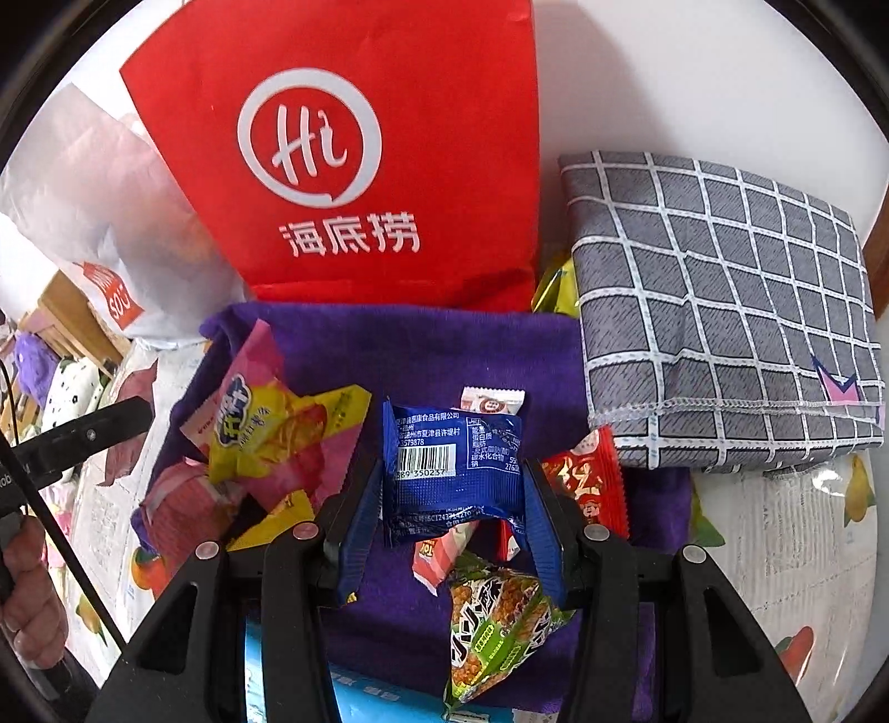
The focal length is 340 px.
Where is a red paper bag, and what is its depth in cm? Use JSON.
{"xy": [353, 149], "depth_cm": 13.3}
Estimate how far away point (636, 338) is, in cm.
15.7
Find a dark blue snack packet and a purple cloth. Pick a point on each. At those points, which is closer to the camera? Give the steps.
Dark blue snack packet: pixel (452, 462), depth ≈ 11.0 cm
Purple cloth: pixel (411, 355), depth ≈ 23.1 cm
Compare the depths: 11.0 < 23.1
Closer: dark blue snack packet
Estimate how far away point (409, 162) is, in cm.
13.8
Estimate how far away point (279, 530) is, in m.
0.142
